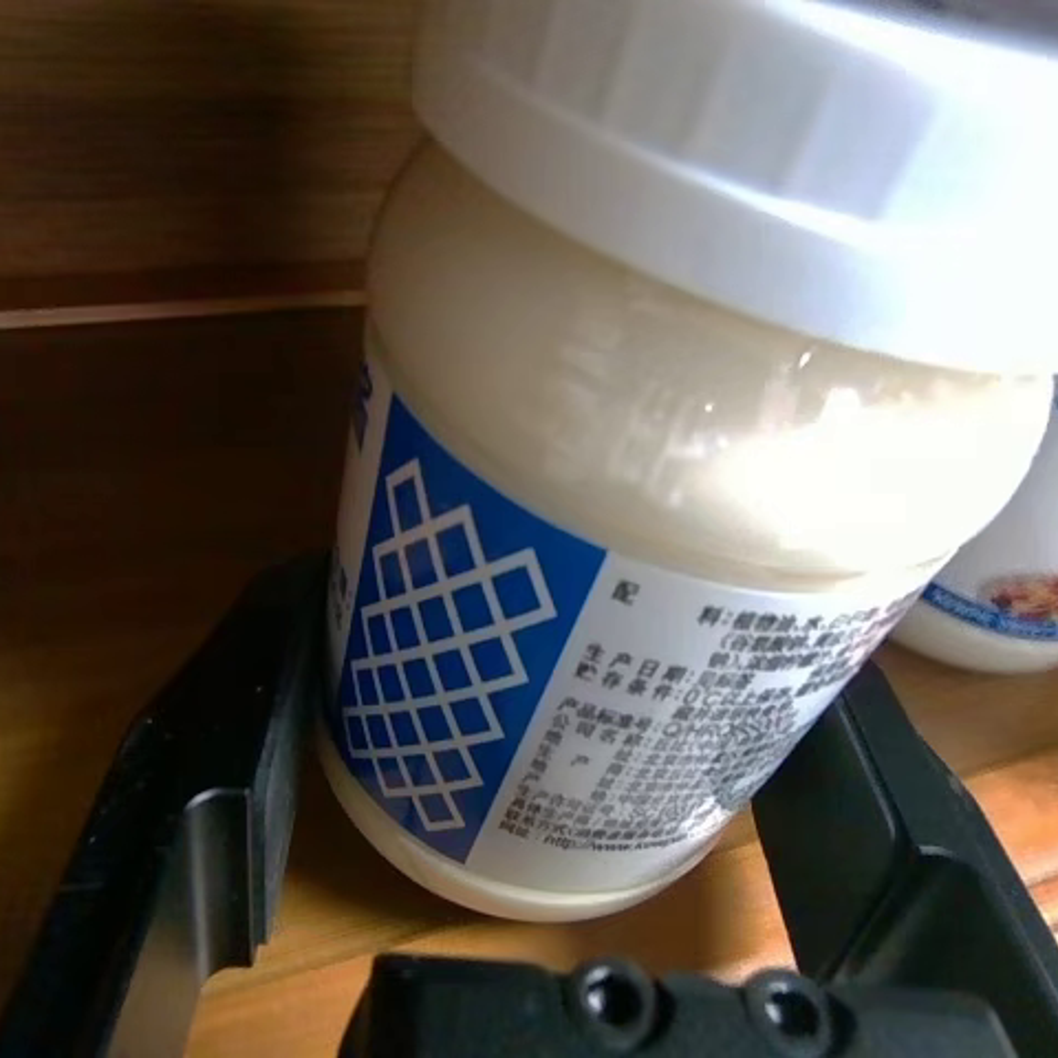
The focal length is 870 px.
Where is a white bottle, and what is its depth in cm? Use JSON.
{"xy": [730, 296], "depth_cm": 5.2}
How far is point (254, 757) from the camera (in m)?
0.074
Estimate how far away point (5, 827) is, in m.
0.106
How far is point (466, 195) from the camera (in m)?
0.060
